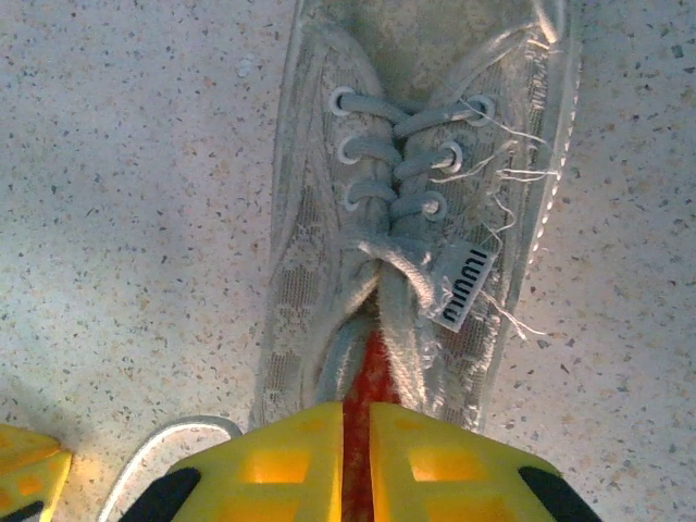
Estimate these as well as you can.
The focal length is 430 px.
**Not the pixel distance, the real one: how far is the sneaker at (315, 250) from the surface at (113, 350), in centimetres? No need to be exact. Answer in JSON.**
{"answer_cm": 14}

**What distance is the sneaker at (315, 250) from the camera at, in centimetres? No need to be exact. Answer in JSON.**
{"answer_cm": 13}

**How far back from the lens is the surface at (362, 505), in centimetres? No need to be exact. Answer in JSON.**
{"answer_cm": 9}

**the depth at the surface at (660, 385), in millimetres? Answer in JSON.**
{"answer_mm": 153}

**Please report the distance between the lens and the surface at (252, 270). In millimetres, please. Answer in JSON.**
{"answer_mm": 189}

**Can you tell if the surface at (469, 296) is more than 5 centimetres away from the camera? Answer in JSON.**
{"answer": true}

